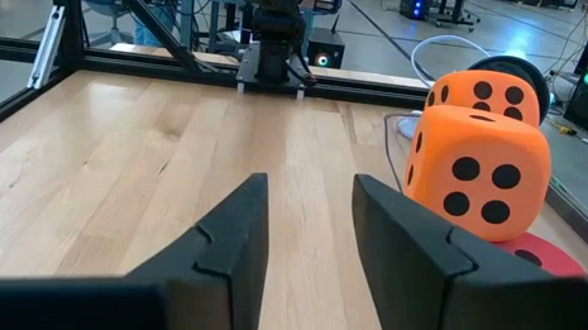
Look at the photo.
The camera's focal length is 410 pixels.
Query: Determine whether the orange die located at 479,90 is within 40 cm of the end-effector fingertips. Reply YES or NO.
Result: YES.
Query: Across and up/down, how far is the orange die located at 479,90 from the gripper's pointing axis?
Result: 16.2 cm right, 4.1 cm down.
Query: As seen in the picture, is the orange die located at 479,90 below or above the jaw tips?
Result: Above.
